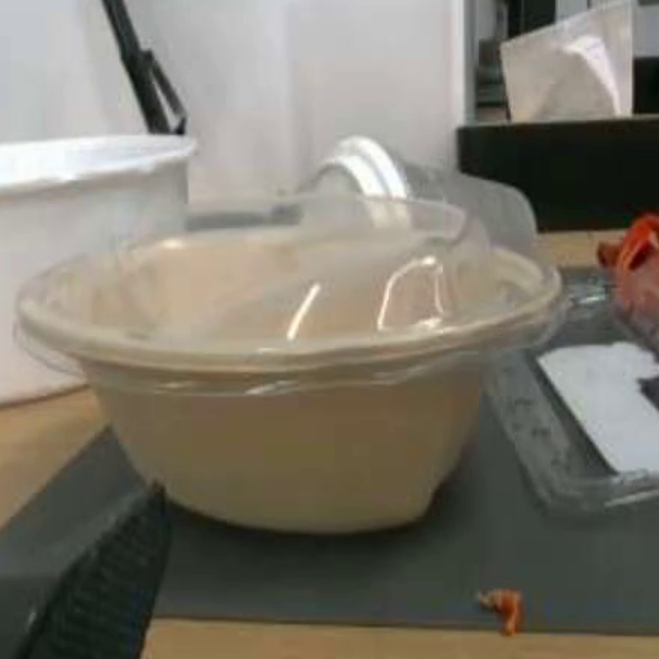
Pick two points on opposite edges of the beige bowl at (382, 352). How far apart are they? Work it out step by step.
Real size ≈ 15.1 cm
Endpoints: (112, 425), (556, 306)
Apparent size = √((556 − 112)² + (425 − 306)²) = 460 px
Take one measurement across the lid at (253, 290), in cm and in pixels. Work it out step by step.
Real size ≈ 18.6 cm
Endpoints: (18, 312), (547, 264)
Apparent size = √((547 − 18)² + (312 − 264)²) = 531 px
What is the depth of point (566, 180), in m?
0.679
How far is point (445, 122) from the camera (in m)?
0.751
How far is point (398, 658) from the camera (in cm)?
20.6
